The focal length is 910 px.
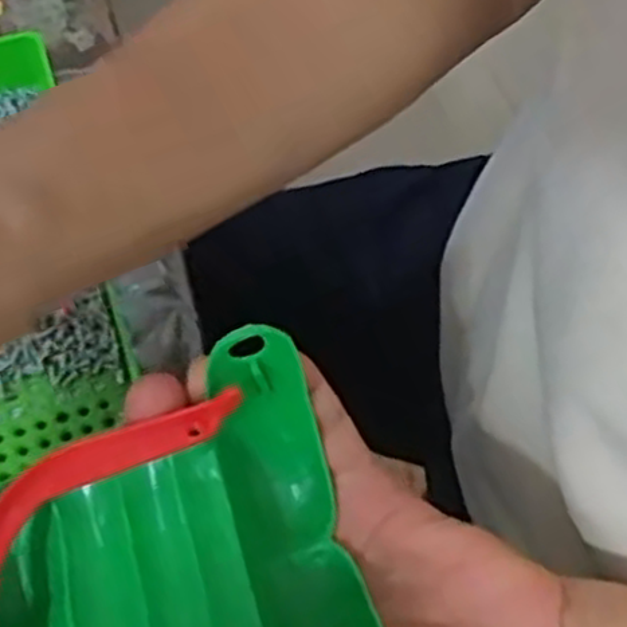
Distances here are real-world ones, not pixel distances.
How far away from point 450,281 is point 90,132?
0.272 metres

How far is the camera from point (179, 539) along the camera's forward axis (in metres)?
0.256

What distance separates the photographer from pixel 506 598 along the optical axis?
0.870 feet

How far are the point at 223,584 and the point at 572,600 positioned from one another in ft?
0.333

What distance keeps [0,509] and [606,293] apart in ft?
0.553

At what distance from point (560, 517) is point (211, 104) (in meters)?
0.196

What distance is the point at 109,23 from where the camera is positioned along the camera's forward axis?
17.87 inches

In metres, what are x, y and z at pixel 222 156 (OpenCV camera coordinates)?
(-0.025, -0.043, 0.250)

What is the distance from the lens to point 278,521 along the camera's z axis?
0.273 m

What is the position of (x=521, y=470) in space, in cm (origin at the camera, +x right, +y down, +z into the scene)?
(8.0, 5.9, 35.2)

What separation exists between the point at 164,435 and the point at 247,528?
0.130 feet

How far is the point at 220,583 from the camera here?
252mm

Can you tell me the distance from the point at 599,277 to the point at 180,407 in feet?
0.397

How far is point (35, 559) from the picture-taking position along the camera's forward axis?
0.269 meters

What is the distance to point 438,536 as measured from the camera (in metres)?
0.273

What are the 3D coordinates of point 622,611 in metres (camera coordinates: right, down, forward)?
(0.090, 0.086, 0.273)

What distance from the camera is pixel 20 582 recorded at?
26.6cm

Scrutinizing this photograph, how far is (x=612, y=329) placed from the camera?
0.842ft
